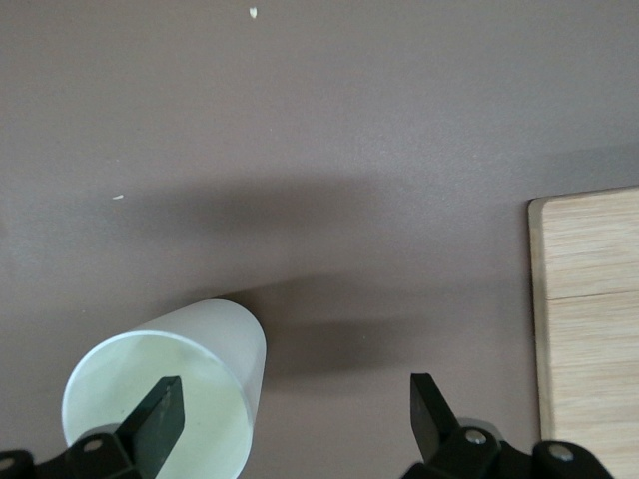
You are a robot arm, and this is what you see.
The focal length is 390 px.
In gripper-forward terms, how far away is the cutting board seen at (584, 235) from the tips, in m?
0.037
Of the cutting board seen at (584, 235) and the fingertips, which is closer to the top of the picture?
the cutting board seen at (584, 235)
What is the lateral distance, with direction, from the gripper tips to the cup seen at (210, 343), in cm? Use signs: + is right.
-3.3
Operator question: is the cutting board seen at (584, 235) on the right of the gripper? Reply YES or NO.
YES
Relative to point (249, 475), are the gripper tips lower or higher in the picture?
higher
